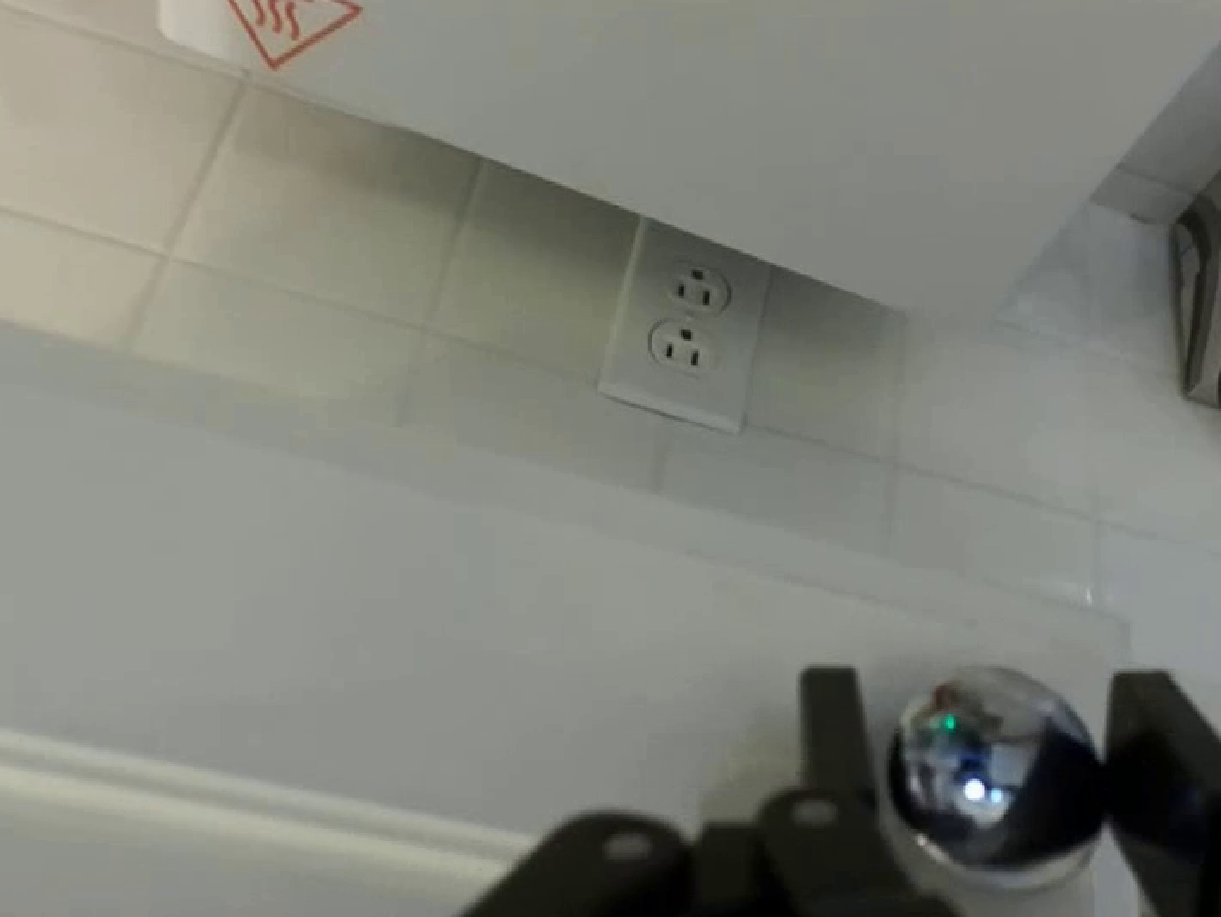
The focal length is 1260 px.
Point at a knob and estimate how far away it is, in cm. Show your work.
Position in the image: (993, 775)
Edges: (994, 668), (994, 878)
Size in the image = 878 - 668 = 210 px
Actual size ~ 2.9 cm
Distance from the camera = focal length * actual size / size in the image = 1260 * 2.9 / 210 = 17.4 cm
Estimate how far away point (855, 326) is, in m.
0.654
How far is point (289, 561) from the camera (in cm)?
17.3
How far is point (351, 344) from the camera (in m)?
0.561
